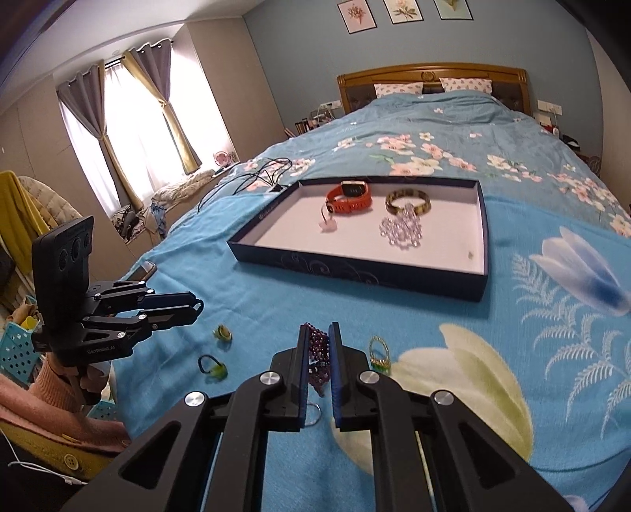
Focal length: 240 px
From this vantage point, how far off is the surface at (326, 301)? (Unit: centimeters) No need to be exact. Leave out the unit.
22
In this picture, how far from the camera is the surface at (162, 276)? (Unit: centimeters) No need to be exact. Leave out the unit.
36
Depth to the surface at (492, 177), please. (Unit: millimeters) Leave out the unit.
457
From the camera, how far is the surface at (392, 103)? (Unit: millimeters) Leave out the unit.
1476
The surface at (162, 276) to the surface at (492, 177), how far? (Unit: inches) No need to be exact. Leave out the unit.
30
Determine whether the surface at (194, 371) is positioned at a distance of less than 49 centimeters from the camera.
yep
